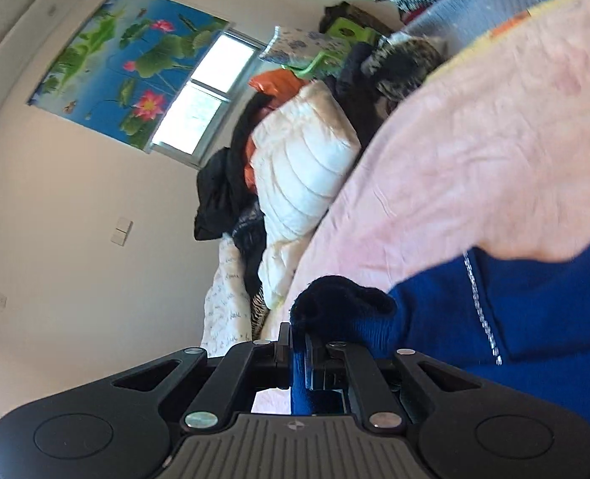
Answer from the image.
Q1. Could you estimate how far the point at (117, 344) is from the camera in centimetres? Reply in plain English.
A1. The range from the camera to the point at (117, 344) is 173 cm.

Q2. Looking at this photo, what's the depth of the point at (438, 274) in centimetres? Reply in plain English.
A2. The point at (438, 274) appears at a camera distance of 27 cm.

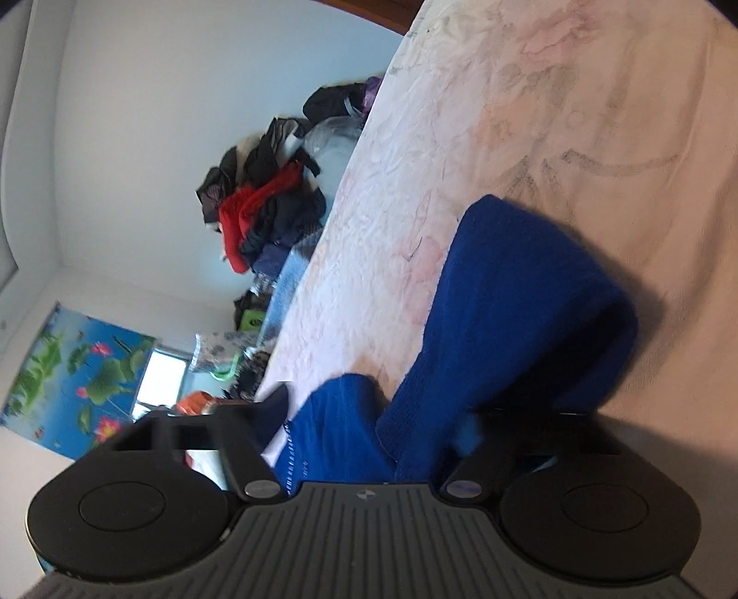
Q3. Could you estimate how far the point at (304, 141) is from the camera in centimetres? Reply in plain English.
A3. The range from the camera to the point at (304, 141) is 162 cm.

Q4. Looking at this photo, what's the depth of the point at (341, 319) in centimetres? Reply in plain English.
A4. The point at (341, 319) appears at a camera distance of 29 cm.

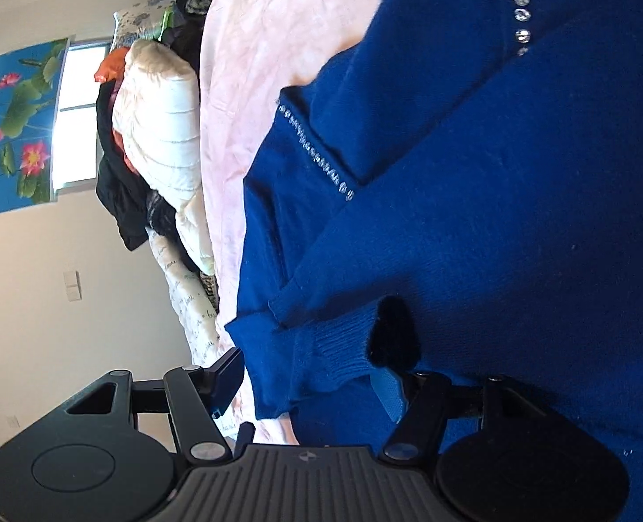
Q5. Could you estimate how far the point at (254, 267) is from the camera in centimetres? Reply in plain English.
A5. The range from the camera to the point at (254, 267) is 31 cm.

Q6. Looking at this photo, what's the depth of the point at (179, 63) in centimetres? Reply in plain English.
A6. The point at (179, 63) appears at a camera distance of 44 cm.

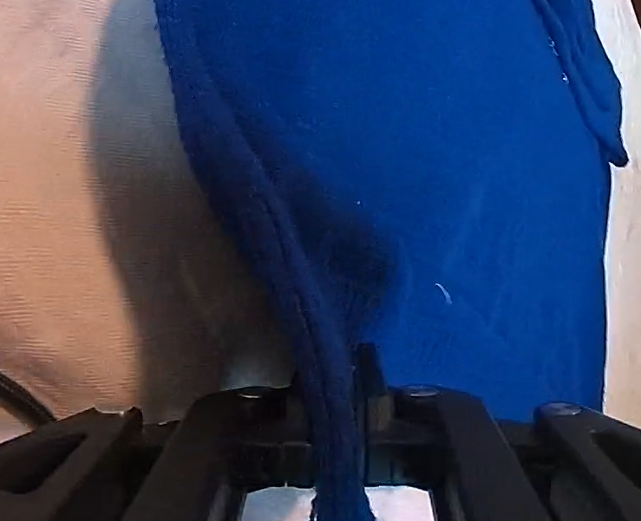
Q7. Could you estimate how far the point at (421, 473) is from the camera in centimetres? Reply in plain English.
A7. The range from the camera to the point at (421, 473) is 10 cm.

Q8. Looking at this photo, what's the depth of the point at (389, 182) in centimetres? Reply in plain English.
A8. The point at (389, 182) appears at a camera distance of 21 cm.

